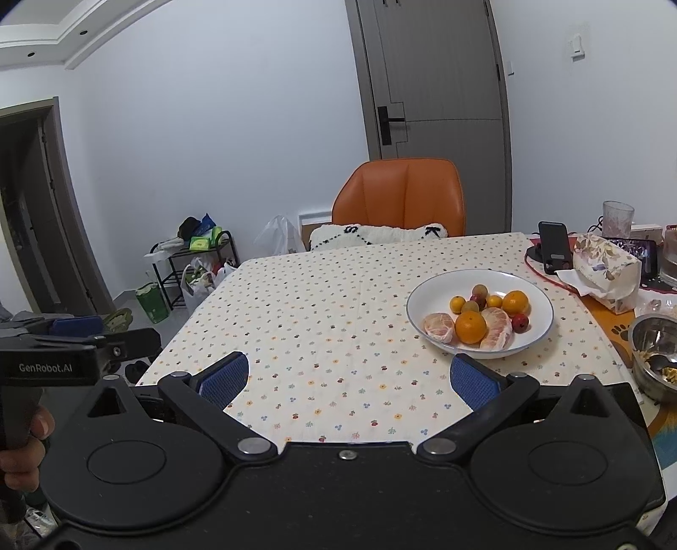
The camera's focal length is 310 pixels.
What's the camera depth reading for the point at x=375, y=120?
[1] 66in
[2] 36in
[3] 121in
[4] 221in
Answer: [1] 66in
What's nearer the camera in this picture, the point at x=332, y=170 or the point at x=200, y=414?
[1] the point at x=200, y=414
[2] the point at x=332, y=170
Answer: [1] the point at x=200, y=414
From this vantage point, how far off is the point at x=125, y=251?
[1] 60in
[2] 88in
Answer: [2] 88in
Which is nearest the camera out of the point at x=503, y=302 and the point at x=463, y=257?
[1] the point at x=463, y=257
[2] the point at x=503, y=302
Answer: [2] the point at x=503, y=302
